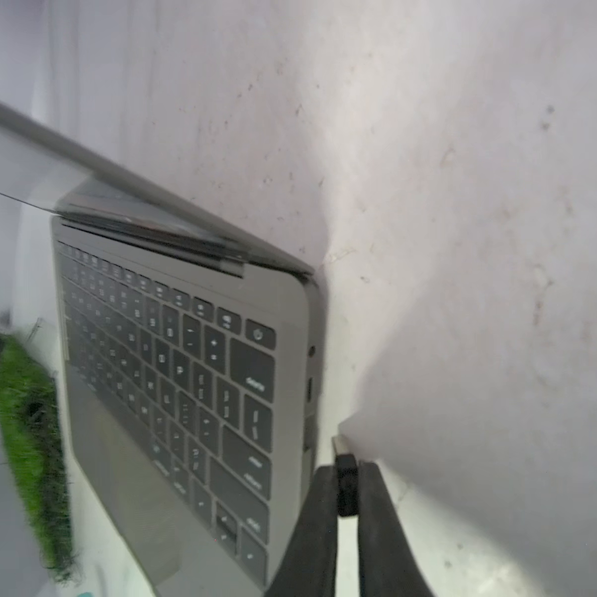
- Tell me how far the end effector's fingertips are from the laptop at (192,309). Give it in m. Roughly is fine.
- 0.09 meters
